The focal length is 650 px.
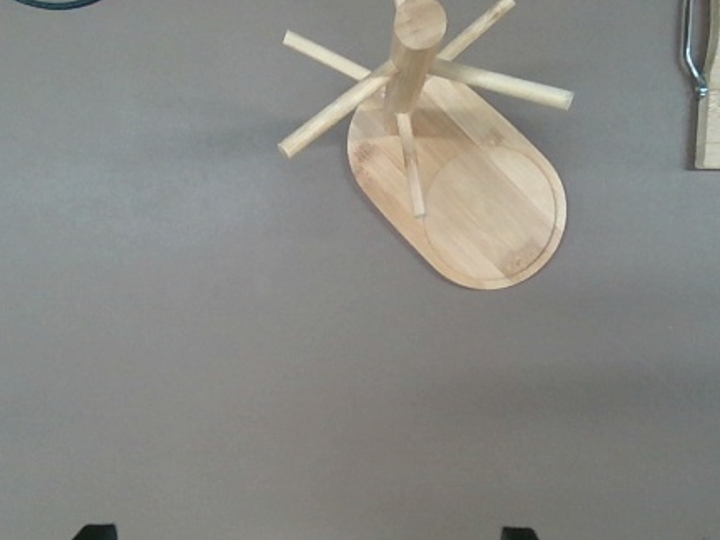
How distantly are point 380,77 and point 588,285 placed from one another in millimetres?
339

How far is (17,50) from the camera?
59.3 centimetres

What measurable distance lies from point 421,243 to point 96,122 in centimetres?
31.7

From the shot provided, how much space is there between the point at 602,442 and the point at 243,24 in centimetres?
51.0

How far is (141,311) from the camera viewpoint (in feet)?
1.992

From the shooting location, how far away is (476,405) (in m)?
0.610

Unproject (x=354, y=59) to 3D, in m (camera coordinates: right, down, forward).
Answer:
(-0.005, -0.186, 0.592)

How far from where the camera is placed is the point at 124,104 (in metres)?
0.596

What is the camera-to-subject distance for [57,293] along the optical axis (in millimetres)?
606

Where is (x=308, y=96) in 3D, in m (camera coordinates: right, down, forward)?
(-0.047, -0.155, 0.594)

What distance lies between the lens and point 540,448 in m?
0.612

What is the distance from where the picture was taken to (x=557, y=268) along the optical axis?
1.973 ft

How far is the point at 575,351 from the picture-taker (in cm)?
60.6

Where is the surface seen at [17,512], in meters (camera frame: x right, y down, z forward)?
(-0.342, 0.241, 0.619)

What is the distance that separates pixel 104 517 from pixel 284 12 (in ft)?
1.669

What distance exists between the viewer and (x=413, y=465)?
2.013ft

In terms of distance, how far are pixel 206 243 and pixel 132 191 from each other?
0.271 feet

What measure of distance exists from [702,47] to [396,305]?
0.350m
